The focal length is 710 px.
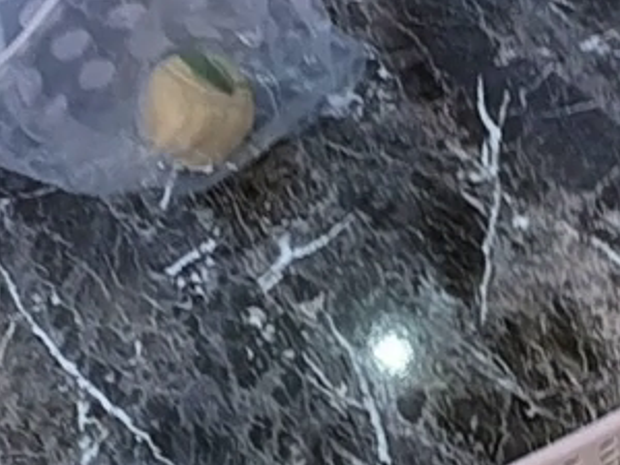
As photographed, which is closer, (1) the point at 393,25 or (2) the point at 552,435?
(2) the point at 552,435

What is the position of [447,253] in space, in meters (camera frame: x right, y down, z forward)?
(0.075, 0.011, 0.383)

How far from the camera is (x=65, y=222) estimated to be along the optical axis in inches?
20.57

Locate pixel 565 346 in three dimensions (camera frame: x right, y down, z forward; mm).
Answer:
(126, 55, 330)

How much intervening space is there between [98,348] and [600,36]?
0.38 meters

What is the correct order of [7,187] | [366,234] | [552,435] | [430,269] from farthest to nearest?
[7,187] > [366,234] > [430,269] > [552,435]

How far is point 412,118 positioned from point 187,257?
168mm

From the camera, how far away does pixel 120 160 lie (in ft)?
1.32

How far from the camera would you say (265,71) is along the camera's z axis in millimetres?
421

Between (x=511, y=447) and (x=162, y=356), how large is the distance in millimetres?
216

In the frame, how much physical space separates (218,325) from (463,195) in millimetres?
163

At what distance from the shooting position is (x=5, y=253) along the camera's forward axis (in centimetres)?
53.5

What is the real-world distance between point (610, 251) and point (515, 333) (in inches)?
2.67

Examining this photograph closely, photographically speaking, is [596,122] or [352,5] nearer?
[596,122]

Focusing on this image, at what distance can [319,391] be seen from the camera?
0.37 metres

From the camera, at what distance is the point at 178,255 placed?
458 mm

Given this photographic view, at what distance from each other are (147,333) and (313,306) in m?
0.11

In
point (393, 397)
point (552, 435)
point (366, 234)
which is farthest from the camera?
point (366, 234)

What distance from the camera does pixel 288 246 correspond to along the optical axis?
42.7cm

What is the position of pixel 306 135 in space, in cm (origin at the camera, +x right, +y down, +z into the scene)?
(-0.3, -6.4, 47.0)

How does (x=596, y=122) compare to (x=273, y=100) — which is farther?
(x=273, y=100)

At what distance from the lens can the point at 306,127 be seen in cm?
47.4

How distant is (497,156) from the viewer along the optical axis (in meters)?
0.40
